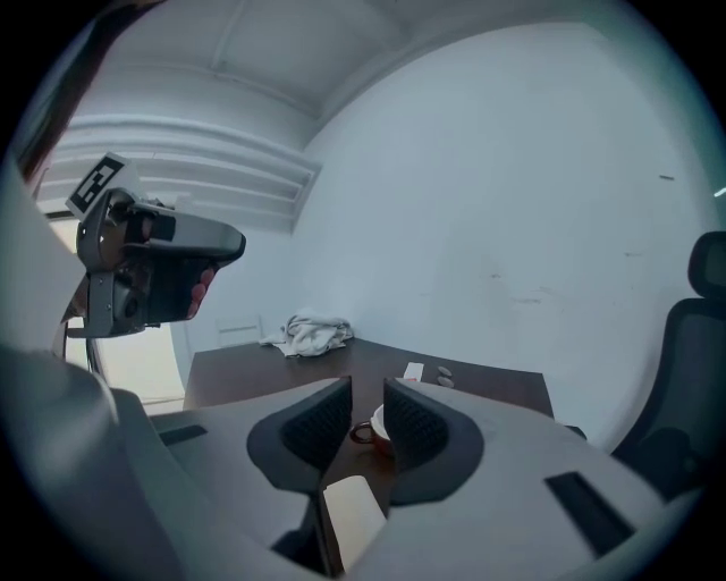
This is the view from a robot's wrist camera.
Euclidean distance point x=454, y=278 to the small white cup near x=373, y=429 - 23 inches
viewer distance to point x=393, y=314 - 33 inches
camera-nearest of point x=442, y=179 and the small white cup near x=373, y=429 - the small white cup near x=373, y=429
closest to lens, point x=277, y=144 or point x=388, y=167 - point x=388, y=167
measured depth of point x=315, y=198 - 56 inches
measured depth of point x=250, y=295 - 59 inches
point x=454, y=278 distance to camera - 25 inches
